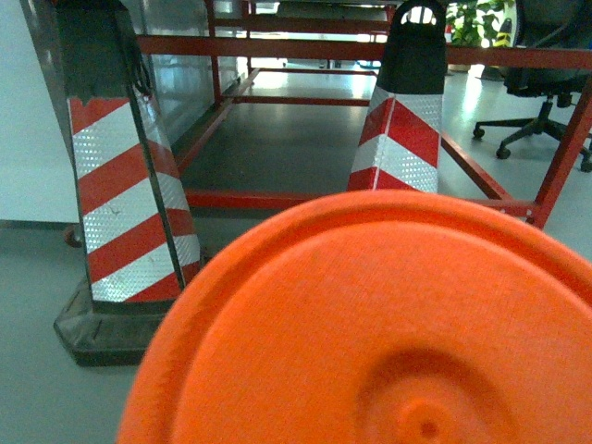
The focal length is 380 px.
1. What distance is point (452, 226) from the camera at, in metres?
Maybe 0.093 metres.
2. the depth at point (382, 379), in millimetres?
I'd say 78 millimetres.
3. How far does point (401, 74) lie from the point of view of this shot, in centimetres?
Roughly 65.6 centimetres.
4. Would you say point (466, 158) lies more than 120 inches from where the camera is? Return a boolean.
false
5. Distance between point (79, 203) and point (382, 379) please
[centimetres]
I get 73.4 centimetres.
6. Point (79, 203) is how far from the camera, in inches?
It's roughly 26.5 inches from the lens.
